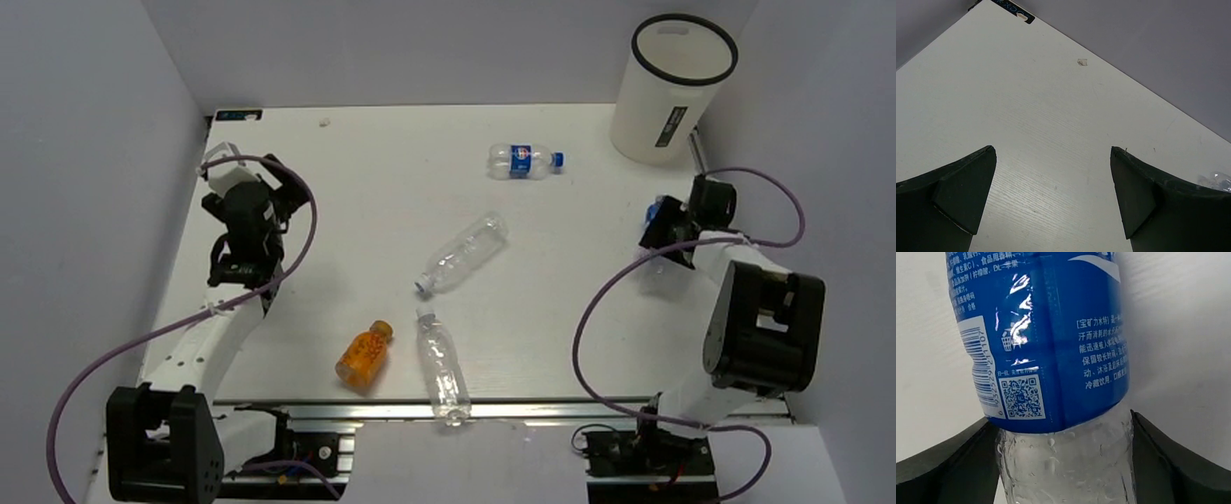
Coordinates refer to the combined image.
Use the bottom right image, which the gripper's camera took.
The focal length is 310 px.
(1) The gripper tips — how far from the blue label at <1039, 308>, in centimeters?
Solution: 6.7 cm in a straight line.
